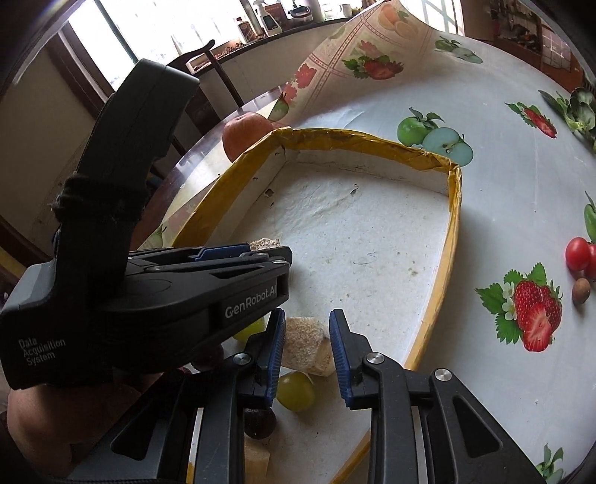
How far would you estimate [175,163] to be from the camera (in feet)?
3.122

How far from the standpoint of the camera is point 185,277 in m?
0.069

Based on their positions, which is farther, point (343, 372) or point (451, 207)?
point (451, 207)

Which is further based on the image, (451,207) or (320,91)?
(320,91)

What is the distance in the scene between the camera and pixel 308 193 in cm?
21.2

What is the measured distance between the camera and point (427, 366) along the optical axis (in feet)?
0.390

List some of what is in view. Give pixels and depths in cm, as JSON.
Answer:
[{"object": "crumbly chunk", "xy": [304, 346], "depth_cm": 11.5}]

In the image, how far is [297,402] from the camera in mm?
114

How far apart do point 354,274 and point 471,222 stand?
11.2 centimetres

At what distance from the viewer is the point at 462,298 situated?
131 mm

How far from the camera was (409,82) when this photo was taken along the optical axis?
0.745 feet

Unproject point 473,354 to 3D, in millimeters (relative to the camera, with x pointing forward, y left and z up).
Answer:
(111, -112, -65)

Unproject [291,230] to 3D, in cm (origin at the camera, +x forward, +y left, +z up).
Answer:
(19.9, 1.1, 2.2)

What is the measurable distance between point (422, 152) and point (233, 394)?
198 mm

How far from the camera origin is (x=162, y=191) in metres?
0.407

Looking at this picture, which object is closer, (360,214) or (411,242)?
(411,242)

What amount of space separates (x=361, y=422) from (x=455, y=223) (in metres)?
0.135

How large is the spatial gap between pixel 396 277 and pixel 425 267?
0.023 metres
